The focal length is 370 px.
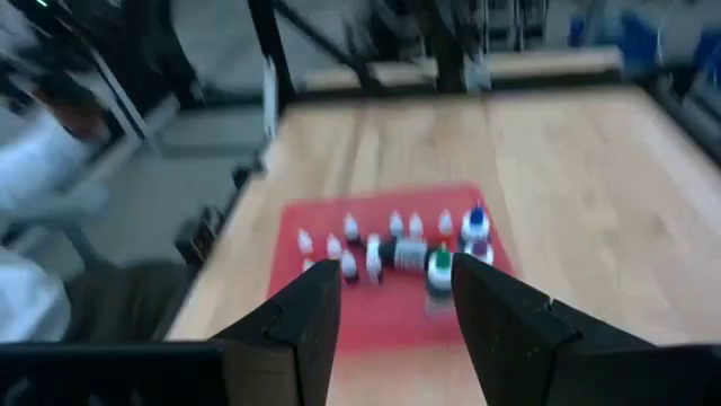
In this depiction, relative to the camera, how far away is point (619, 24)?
2439 mm

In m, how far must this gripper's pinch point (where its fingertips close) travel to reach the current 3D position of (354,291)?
0.34

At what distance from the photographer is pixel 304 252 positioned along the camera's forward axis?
45.0 centimetres

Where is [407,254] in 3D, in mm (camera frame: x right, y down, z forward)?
(54, 60, 431)

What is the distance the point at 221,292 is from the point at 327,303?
0.43 meters

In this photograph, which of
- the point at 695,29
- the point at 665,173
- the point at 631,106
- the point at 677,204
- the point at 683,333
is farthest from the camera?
the point at 695,29

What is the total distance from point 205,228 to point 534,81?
26.05 inches

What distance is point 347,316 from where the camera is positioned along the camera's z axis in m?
0.41

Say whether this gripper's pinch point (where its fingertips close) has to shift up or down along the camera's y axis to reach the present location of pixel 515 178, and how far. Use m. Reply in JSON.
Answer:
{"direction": "up", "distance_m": 0.056}

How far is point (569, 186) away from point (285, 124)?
53.0 centimetres

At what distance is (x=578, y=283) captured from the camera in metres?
0.41

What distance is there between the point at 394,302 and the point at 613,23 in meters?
2.98

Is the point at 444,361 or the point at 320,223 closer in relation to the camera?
the point at 444,361

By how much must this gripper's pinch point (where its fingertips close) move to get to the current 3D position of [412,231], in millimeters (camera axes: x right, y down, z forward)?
(53, 17, 346)

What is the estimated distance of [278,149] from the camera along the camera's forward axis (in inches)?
26.89

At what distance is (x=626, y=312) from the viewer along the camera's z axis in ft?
1.24

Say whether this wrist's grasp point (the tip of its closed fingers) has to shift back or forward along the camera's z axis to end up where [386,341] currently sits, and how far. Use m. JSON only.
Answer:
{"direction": "forward", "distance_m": 0.280}

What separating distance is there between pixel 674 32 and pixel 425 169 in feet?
8.88

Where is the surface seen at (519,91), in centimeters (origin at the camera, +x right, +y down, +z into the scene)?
(31.4, -22.2, 71.9)

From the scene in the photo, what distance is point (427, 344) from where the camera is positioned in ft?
1.25

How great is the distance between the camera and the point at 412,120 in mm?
697

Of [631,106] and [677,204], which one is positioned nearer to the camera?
[677,204]

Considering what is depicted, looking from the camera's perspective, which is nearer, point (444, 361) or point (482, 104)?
point (444, 361)

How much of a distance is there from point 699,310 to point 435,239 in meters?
0.28

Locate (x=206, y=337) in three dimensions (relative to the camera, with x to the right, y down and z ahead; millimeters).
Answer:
(-180, 156, 419)

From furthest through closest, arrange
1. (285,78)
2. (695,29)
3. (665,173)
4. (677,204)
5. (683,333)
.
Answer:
(695,29), (285,78), (665,173), (677,204), (683,333)

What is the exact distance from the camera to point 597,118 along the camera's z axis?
625 mm
